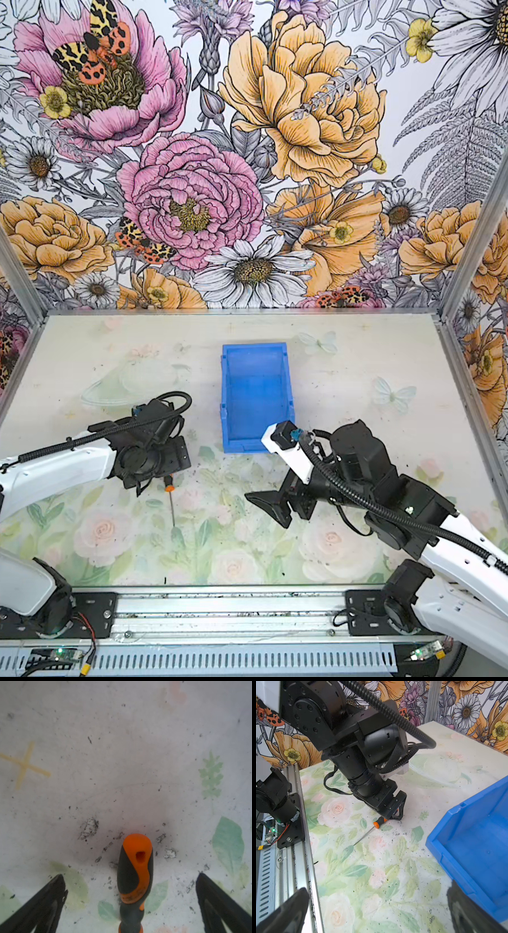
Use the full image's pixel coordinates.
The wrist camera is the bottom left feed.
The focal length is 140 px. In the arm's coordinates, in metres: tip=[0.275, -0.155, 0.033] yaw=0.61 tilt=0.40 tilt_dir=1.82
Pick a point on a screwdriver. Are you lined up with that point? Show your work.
Screwdriver: pixel (135, 855)
Going straight down, the gripper lands at: (130, 884)
Offset right in the picture ~ 0.003 m
Offset up in the picture ~ 0.019 m
Picture right, in the arm's axes = (cos(yaw), sin(yaw)) = (cos(0.61), sin(0.61)) = (0.820, 0.573)
Picture up, in the arm's axes = (-sin(yaw), cos(yaw)) = (-0.573, 0.820)
Move = offset right * picture right + offset up * picture up = 0.003 * (0.820, 0.573) + 0.019 * (-0.573, 0.820) = (-0.008, 0.017) m
Target = tip + move = (0.275, -0.155) + (-0.008, 0.017) = (0.267, -0.138) m
Length of the move = sqrt((-0.008)**2 + 0.017**2) = 0.019 m
Lined up (within 0.02 m)? 0.019 < 0.02, so yes
